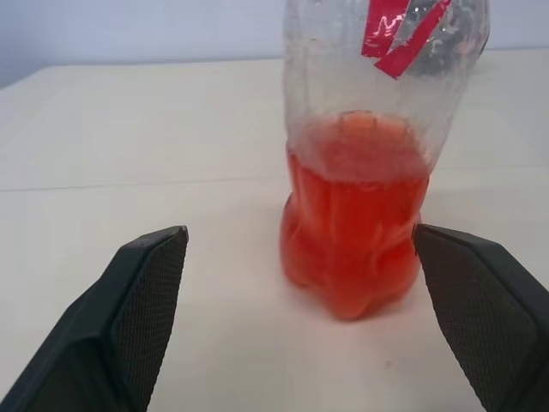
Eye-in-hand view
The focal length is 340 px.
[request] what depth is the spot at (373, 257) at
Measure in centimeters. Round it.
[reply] 12 cm.
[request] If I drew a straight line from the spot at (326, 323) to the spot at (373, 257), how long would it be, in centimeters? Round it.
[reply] 3 cm.
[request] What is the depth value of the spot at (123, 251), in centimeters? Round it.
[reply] 7 cm.
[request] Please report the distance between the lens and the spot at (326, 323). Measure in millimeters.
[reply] 132 mm.
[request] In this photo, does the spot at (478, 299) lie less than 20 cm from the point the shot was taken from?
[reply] Yes.
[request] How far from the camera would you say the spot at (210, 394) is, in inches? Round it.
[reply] 4 in.
